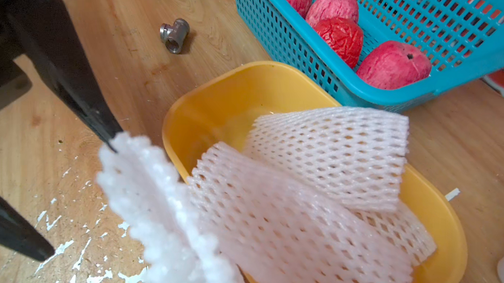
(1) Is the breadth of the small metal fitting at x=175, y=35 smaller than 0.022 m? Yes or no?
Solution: No
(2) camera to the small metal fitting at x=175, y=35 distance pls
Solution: Approximately 0.327 m
